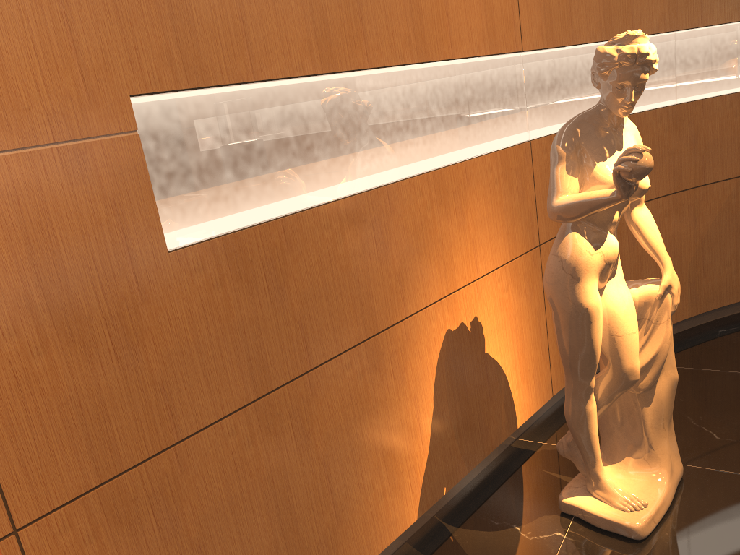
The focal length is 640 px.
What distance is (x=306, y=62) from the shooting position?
2000mm

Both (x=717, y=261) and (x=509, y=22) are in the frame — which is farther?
(x=717, y=261)

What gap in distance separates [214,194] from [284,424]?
757mm

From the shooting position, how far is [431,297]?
8.39ft

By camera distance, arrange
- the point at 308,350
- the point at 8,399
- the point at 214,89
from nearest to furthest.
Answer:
1. the point at 8,399
2. the point at 214,89
3. the point at 308,350

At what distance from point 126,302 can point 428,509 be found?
1605mm

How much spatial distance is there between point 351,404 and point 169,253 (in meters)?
0.89

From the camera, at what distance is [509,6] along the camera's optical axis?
282cm

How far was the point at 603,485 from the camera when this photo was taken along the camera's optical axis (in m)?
2.55

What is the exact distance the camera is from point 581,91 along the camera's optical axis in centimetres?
331

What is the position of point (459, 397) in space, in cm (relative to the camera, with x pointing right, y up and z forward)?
(39, -51, 275)

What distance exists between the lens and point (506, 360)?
9.88 ft

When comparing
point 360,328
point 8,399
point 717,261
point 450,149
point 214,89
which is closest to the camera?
point 8,399

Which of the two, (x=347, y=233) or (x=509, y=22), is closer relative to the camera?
(x=347, y=233)

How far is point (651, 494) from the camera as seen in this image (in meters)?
2.54

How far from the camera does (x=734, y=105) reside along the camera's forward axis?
12.7 ft

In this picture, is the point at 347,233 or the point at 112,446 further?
the point at 347,233

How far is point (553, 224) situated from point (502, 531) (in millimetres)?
1509

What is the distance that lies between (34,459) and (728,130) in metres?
4.05

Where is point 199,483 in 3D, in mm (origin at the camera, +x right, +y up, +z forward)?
(-486, -585, 1823)

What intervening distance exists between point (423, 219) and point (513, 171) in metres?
0.69

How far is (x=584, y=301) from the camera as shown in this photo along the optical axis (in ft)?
7.43

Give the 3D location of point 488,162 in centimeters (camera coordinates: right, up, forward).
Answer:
(51, 50, 279)
